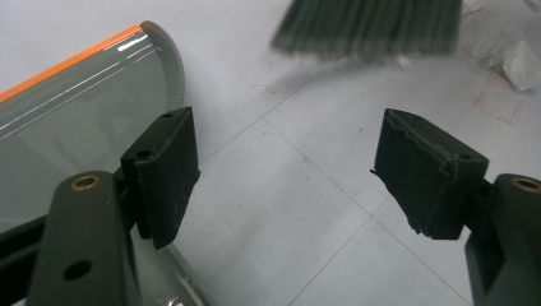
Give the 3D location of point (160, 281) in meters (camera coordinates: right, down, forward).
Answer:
(-0.055, 0.063, 0.136)

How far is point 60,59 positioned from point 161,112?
0.352ft

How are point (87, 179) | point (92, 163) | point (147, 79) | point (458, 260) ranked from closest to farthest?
1. point (87, 179)
2. point (458, 260)
3. point (92, 163)
4. point (147, 79)

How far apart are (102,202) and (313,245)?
0.360 ft

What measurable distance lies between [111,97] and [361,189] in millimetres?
182

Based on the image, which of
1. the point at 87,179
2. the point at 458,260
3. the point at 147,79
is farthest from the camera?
the point at 147,79

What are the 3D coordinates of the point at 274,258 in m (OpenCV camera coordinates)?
(0.002, 0.055, 0.146)

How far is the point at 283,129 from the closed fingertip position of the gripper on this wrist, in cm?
7.7

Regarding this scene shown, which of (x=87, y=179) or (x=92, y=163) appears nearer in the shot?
(x=87, y=179)

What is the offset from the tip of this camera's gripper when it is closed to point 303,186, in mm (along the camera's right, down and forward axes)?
(14, 25, 57)

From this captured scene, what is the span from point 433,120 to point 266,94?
0.374ft

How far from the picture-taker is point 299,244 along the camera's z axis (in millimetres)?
149

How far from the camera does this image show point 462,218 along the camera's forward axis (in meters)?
0.078

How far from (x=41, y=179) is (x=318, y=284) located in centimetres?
17.6

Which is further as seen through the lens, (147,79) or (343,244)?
(147,79)

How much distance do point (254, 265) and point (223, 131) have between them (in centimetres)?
8.6

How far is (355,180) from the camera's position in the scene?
0.165m

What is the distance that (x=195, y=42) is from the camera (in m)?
0.226

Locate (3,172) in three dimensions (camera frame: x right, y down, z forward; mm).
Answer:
(-167, 12, 171)

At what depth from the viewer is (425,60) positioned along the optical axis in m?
0.209

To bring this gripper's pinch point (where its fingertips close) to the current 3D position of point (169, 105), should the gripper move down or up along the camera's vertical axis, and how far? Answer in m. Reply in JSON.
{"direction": "up", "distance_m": 0.027}

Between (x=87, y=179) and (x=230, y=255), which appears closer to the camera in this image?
(x=87, y=179)

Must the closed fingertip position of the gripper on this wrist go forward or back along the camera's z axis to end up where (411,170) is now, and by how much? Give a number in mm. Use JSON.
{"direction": "back", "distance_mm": 19}

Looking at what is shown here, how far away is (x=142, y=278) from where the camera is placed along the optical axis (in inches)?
5.39

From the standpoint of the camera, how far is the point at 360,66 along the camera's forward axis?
20.8 centimetres

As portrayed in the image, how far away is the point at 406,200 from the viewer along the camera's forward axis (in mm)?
92

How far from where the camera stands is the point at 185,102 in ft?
0.647
